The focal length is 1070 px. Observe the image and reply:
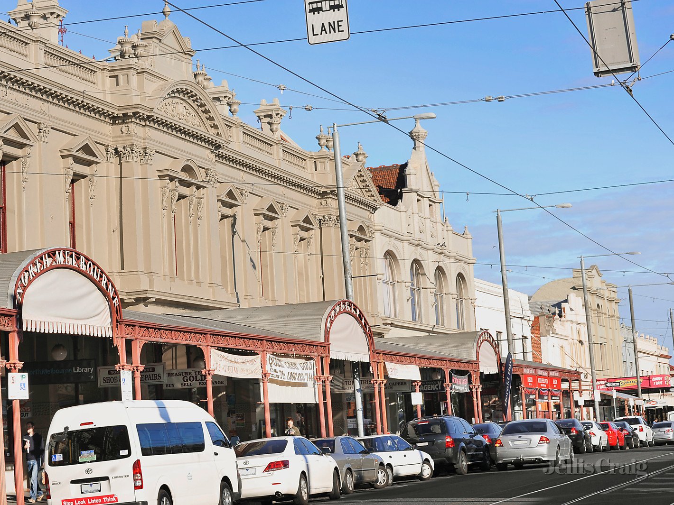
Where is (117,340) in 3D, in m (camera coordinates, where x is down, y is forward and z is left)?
(1.80, 22.01, 4.51)

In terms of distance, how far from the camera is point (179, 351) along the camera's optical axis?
32.4m

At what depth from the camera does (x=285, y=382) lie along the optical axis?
29446 millimetres

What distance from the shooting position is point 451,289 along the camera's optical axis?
185 ft

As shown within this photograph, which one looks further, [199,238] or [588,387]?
[588,387]

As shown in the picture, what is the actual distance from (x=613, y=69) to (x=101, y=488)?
10.8m

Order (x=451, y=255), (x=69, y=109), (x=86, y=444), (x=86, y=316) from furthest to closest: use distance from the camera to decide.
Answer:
(x=451, y=255) → (x=69, y=109) → (x=86, y=316) → (x=86, y=444)

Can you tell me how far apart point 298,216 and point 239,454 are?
871 inches

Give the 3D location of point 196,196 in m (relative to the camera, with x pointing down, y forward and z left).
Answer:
(-1.83, 34.98, 4.60)

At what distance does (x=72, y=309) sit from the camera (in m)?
20.9

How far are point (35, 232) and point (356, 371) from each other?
984cm

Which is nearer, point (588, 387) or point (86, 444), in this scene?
point (86, 444)

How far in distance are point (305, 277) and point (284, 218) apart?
120 inches

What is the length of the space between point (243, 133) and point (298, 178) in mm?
3930

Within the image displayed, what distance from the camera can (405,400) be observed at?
50.8 m

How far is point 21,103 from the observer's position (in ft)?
92.4

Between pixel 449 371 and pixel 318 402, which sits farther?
pixel 449 371

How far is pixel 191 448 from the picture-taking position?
17.8m

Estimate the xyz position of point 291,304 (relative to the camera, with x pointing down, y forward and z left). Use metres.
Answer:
(1.56, 31.88, 1.37)

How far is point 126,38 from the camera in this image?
3300cm

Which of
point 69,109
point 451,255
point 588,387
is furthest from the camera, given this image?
point 588,387

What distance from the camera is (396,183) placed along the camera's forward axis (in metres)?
57.1

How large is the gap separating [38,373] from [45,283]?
5.63 meters
